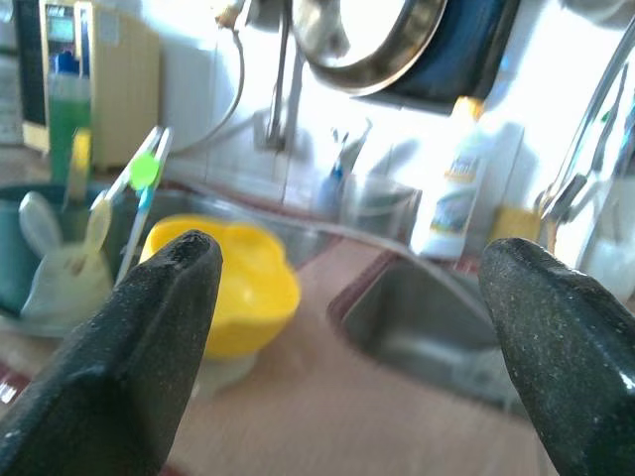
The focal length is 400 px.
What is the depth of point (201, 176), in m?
0.836
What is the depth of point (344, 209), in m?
0.610
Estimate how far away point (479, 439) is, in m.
0.249
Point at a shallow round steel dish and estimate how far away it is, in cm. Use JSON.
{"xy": [358, 45], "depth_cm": 57.7}
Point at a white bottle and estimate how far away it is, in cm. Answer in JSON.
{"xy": [448, 205], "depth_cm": 56.1}
